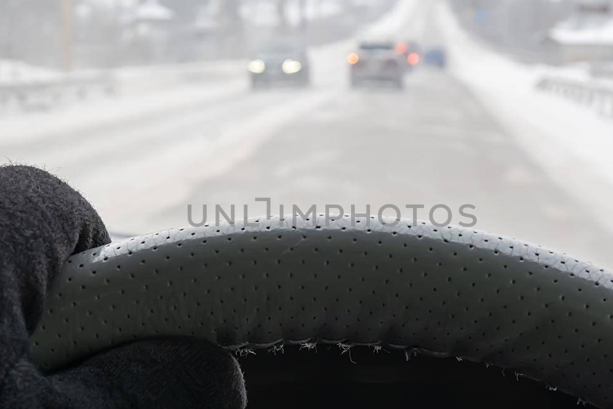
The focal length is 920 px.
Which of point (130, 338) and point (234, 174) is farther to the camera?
point (234, 174)

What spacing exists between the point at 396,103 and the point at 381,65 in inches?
267

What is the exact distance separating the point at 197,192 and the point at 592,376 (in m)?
7.86

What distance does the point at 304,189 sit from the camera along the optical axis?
885 cm

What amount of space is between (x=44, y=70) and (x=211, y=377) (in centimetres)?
3404

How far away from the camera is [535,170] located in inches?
418

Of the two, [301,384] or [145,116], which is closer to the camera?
[301,384]

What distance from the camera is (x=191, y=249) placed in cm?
127

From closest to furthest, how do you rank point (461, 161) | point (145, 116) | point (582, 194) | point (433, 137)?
point (582, 194), point (461, 161), point (433, 137), point (145, 116)

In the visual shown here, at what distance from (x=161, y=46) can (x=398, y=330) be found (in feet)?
191

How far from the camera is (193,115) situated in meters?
19.6

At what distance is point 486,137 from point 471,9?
4688 mm

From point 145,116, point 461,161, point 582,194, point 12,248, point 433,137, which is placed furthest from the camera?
point 145,116

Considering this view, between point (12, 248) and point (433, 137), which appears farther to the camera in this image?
point (433, 137)

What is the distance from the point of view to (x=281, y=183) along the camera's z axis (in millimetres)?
9277

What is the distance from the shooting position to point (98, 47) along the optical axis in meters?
47.7

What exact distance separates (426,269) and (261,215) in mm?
284

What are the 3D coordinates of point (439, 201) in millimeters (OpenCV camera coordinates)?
(1161, -22, 8036)

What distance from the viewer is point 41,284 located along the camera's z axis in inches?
46.0

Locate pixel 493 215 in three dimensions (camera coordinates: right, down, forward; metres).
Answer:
(1.61, 0.09, 7.89)

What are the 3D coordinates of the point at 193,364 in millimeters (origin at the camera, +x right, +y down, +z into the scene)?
(-153, 217, 1252)

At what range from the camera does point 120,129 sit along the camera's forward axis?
16083 mm

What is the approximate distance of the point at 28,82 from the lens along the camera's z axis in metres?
21.2
